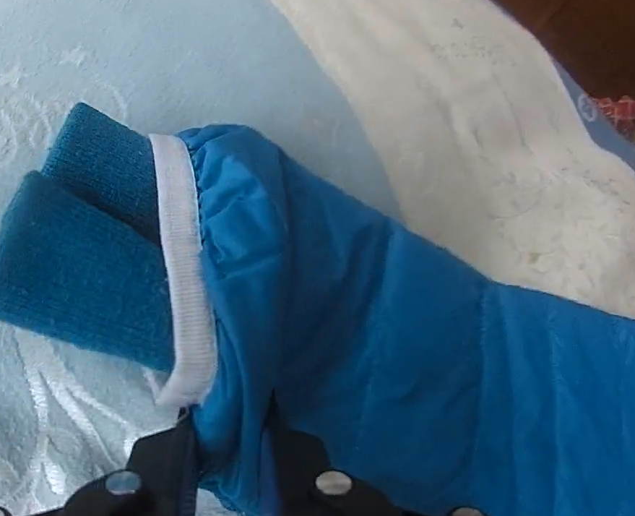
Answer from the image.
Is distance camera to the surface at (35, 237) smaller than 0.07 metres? No.
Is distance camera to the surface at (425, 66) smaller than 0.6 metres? Yes.
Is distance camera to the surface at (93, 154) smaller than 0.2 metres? Yes.
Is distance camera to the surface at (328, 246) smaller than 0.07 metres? No.
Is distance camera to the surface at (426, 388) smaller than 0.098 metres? No.
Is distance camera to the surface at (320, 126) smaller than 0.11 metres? No.
